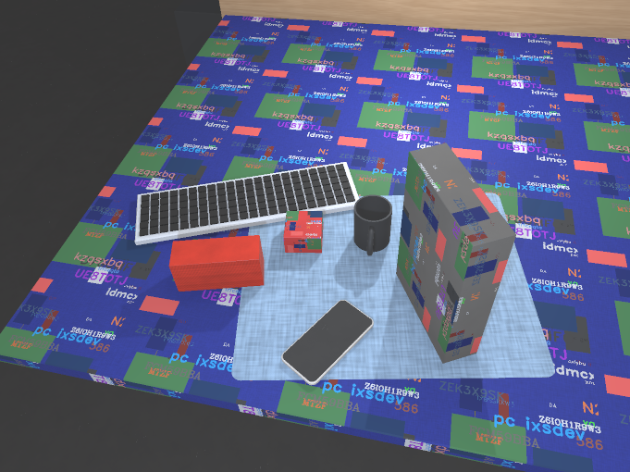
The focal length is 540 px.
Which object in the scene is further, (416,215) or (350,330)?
(350,330)

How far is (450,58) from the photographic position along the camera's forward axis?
1.411 m

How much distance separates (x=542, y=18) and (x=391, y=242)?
873mm

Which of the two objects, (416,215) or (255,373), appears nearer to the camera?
(416,215)

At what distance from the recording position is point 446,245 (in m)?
0.704

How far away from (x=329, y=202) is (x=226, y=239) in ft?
0.759

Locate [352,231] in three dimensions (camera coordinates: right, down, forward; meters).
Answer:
(0.069, -0.008, 1.022)

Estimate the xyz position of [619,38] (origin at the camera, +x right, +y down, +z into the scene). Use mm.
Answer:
(805, -522, 1439)

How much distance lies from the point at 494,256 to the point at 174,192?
0.669m

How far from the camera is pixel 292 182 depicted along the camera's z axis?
1.095 meters

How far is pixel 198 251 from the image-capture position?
0.911 meters

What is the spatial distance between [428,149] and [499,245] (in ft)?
0.581

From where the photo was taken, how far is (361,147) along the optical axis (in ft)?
3.891

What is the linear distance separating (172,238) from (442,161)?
540 millimetres

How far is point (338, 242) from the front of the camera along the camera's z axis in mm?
1005

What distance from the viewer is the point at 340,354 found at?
2.765ft

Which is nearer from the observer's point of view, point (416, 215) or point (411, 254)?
point (416, 215)

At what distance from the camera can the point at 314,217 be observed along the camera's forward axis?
99.2cm

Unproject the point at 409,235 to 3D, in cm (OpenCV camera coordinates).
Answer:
(14.4, -0.1, 83.3)

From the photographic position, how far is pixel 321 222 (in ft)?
3.227

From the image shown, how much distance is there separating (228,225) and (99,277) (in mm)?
248
